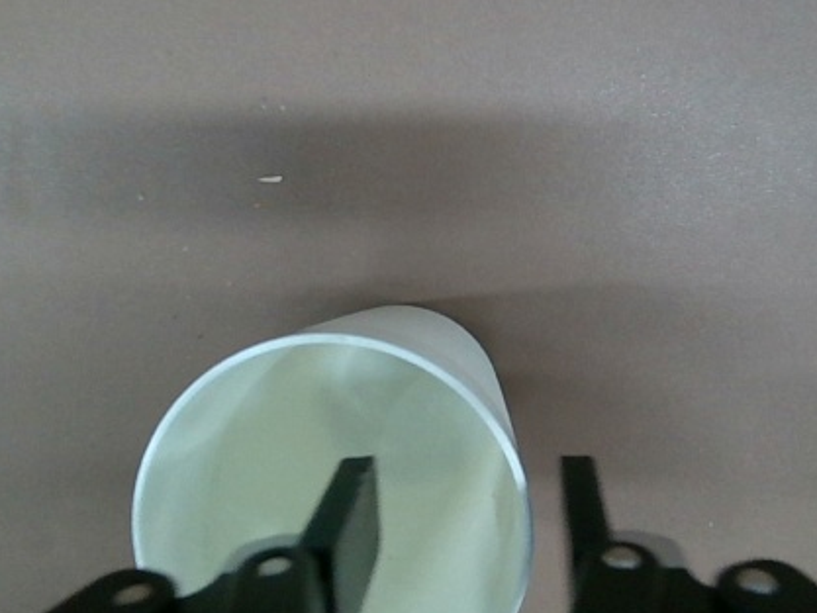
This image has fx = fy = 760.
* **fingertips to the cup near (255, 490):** 5.2 cm.
